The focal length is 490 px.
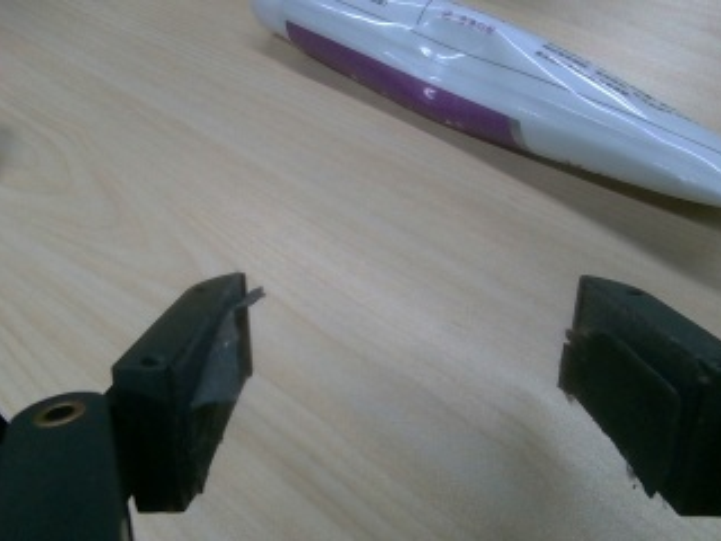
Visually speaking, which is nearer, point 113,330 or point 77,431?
point 77,431

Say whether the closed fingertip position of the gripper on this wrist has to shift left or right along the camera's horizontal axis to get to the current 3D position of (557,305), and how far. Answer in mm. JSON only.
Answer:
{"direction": "right", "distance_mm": 47}

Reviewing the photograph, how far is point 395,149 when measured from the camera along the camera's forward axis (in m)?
0.175

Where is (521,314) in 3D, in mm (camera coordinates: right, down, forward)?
(46, 13, 140)

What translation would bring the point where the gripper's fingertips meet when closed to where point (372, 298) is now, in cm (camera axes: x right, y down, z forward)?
(-0.6, 0.2, 3.6)

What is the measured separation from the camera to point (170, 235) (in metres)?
0.168

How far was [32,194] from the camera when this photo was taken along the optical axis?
0.605 ft

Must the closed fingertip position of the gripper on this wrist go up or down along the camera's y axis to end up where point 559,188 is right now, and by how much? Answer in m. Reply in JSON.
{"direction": "up", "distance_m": 0.033}

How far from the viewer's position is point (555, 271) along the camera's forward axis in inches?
5.72

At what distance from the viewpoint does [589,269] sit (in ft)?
0.473

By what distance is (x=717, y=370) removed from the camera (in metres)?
0.064

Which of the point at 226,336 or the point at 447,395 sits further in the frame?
the point at 447,395

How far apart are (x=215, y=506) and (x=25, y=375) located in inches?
2.92

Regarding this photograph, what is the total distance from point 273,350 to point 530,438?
74 mm

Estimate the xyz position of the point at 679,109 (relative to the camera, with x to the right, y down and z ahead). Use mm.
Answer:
(112, -56, 169)

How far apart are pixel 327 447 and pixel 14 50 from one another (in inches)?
9.43

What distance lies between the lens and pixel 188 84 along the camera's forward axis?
0.205 meters

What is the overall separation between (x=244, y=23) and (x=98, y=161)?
91 mm

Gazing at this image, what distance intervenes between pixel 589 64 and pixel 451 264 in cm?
7.3

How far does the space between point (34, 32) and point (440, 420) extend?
0.852 ft

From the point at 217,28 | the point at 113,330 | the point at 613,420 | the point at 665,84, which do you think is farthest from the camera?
the point at 217,28

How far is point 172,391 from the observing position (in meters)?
0.065

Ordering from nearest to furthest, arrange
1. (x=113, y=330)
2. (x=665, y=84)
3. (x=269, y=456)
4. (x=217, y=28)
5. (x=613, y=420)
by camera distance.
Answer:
(x=613, y=420), (x=269, y=456), (x=113, y=330), (x=665, y=84), (x=217, y=28)

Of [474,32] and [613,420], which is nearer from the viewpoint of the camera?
[613,420]

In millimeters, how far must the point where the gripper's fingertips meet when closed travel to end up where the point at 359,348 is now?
34

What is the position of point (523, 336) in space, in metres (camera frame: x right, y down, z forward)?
(0.046, 0.019, 0.136)

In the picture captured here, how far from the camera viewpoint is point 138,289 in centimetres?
15.8
